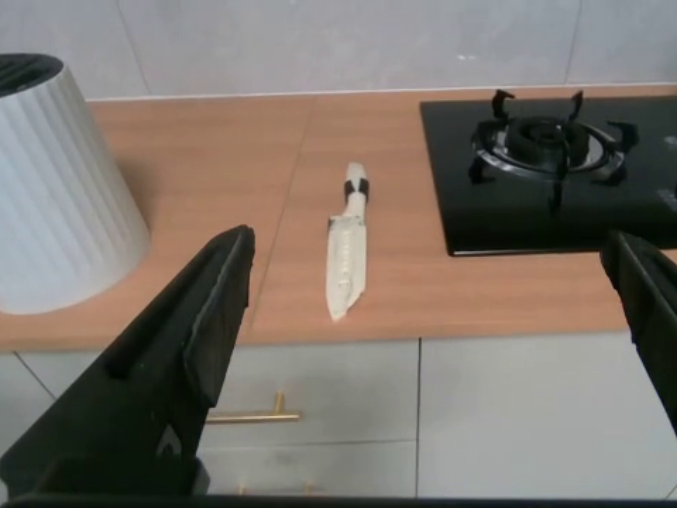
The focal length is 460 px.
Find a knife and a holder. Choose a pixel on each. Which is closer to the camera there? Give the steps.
Knife: pixel (347, 256), depth ≈ 48.1 cm
Holder: pixel (35, 177), depth ≈ 37.3 cm
Comparison: 37.3 < 48.1
Answer: holder
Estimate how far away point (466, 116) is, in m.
0.75
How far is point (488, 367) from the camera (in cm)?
48.2
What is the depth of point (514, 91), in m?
0.85
